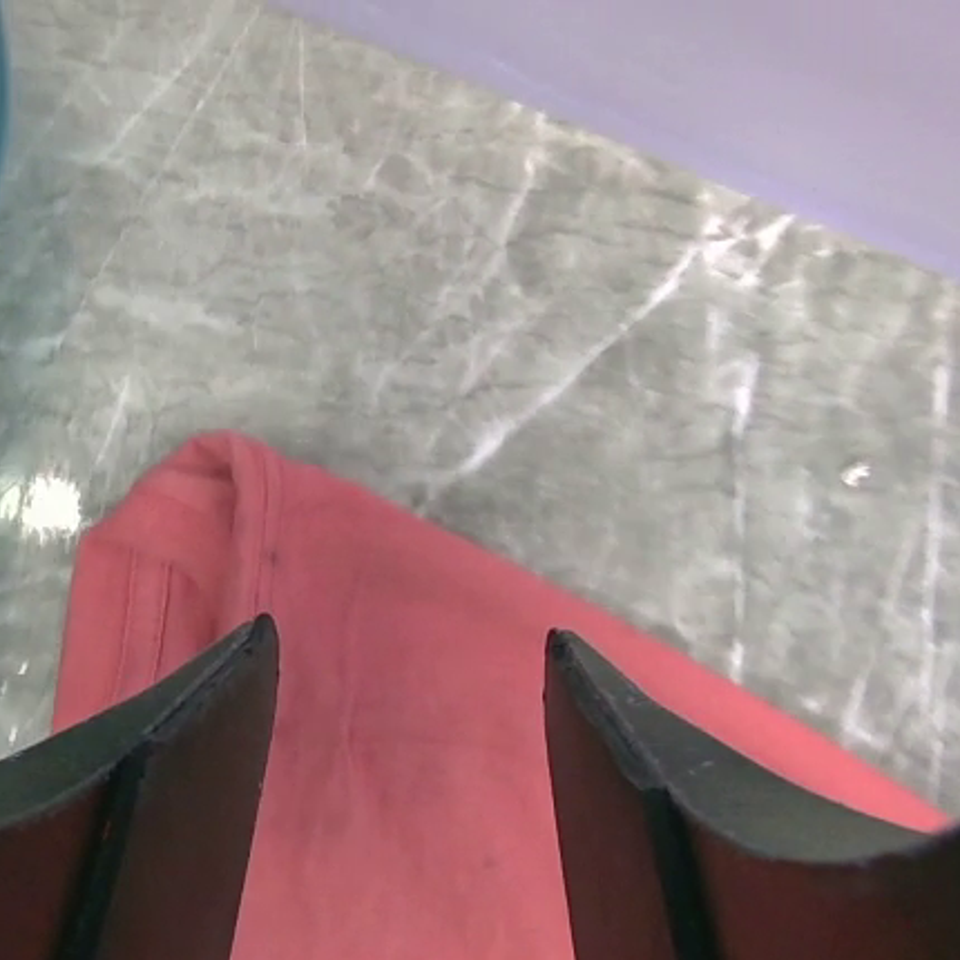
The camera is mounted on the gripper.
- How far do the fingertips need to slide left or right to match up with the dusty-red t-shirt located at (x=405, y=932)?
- That's 0.7 centimetres to the left.
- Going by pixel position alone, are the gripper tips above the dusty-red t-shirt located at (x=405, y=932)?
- Yes.
